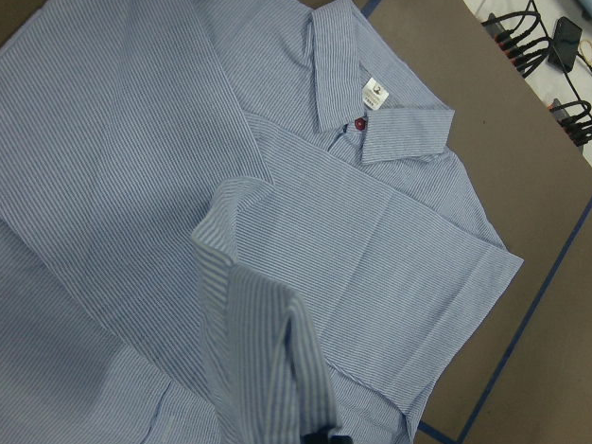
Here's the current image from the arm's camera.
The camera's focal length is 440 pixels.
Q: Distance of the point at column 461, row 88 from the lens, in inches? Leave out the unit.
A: 18.8
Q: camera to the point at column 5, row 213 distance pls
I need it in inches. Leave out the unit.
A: 12.3
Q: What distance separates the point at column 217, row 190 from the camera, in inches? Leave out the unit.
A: 14.4
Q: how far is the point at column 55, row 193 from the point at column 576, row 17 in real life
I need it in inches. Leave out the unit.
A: 30.2
